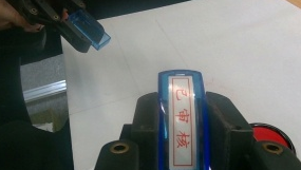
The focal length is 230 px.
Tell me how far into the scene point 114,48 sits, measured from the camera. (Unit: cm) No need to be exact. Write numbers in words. Forty-four centimetres
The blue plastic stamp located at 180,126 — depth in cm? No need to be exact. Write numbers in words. Nine centimetres
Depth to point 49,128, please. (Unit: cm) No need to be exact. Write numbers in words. One hundred fourteen centimetres
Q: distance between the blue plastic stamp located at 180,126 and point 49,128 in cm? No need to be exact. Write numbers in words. One hundred eighteen centimetres
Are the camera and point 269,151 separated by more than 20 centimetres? No
